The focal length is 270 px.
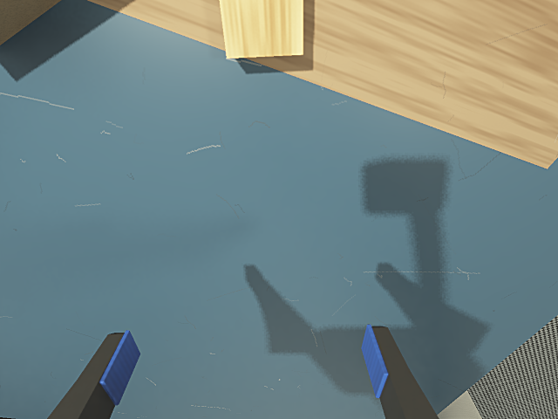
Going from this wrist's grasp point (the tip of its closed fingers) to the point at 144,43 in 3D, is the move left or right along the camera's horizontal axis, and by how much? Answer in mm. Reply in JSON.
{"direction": "left", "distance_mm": 54}

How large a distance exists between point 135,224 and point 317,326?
173mm

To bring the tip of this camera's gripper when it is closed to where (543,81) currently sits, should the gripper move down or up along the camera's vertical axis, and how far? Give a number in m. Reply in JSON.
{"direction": "up", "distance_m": 0.111}

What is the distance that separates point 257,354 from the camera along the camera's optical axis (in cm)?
26.6

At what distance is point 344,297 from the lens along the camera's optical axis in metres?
0.221

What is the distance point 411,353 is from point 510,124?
21.9cm

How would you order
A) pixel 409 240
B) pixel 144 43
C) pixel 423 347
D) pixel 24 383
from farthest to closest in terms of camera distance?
1. pixel 24 383
2. pixel 423 347
3. pixel 409 240
4. pixel 144 43

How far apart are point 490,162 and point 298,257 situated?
0.132 meters

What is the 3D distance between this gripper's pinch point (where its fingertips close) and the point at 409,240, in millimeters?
140

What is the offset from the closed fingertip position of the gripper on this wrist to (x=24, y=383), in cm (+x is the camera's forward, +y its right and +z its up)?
(20.4, -27.4, -14.8)

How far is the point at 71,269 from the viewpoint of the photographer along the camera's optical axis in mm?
207

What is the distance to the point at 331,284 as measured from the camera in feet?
0.699

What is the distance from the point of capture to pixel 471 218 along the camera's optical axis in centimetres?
17.9

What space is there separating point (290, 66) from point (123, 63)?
0.083 m

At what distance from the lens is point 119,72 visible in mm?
135

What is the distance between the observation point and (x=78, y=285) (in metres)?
0.216

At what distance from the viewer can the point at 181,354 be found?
26.8cm

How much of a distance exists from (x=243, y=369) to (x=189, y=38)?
11.48 inches

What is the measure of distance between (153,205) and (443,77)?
0.180m

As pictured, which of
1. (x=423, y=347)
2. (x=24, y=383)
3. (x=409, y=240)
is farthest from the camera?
(x=24, y=383)

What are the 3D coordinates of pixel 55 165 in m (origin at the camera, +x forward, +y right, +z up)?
(0.162, -0.134, 0.026)

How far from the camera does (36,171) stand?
16.4 centimetres

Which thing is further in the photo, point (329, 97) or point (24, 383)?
point (24, 383)

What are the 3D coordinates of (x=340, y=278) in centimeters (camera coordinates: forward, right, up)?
(20.9, 4.8, -5.3)

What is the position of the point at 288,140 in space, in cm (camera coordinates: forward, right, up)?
(15.3, 0.5, 3.9)

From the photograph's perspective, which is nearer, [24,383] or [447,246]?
[447,246]

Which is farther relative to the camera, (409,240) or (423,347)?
(423,347)
